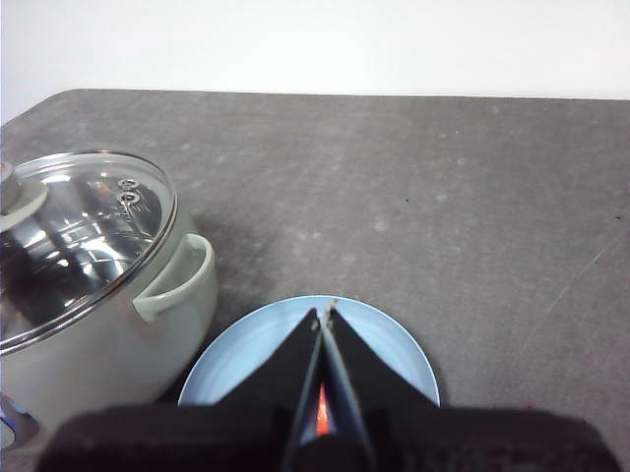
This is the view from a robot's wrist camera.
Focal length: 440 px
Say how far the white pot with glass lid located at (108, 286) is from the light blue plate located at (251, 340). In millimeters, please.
148
